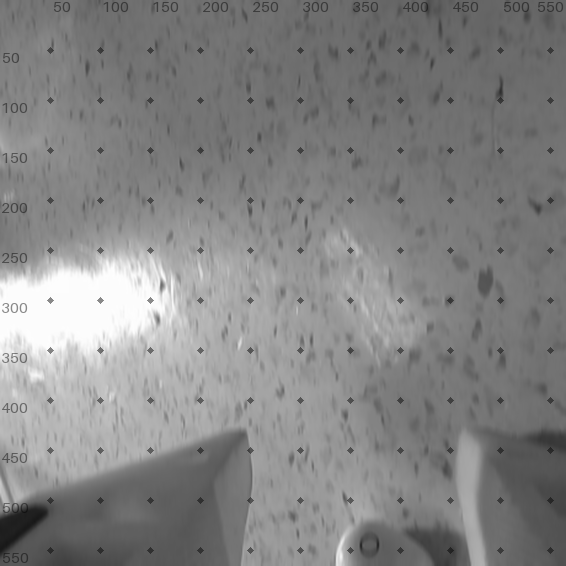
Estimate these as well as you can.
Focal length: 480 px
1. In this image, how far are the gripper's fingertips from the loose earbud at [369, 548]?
21 mm.
